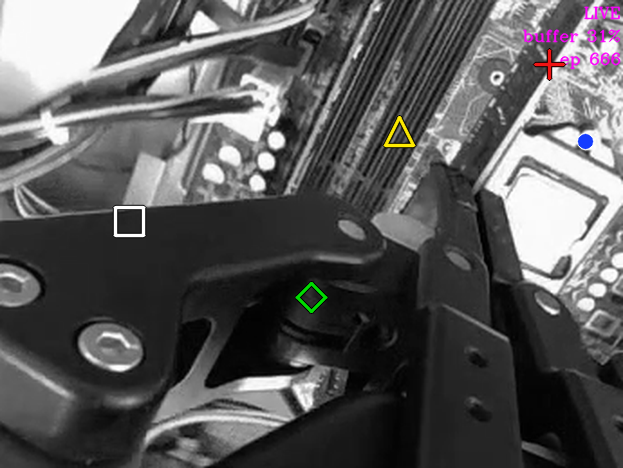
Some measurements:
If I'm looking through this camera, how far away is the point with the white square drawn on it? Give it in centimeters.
~10 centimeters
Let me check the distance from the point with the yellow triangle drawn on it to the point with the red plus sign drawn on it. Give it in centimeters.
~9 centimeters
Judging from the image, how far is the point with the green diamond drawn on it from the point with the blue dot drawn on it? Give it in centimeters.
~16 centimeters
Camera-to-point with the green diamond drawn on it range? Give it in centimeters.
~11 centimeters
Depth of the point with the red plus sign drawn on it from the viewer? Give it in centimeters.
~16 centimeters
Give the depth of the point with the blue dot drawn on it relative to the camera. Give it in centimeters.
~23 centimeters
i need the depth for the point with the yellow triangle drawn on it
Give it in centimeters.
~24 centimeters
